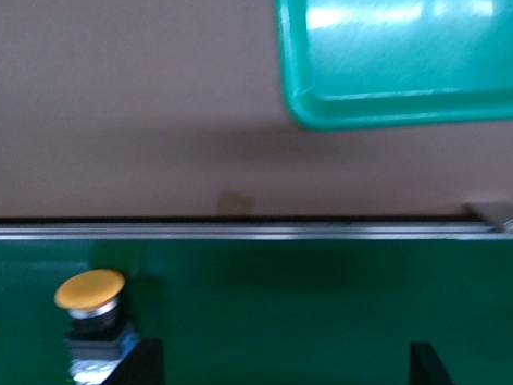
If this photo were printed on thin paper and viewed from the back against a light, which side would the green tray at pixel (405, 29) be on, left or right?
a: left
b: right
a
If the gripper is at the image centre, which way, right or left, must it move in the image to reach the green tray at pixel (405, 29)?
a: left
b: right
b
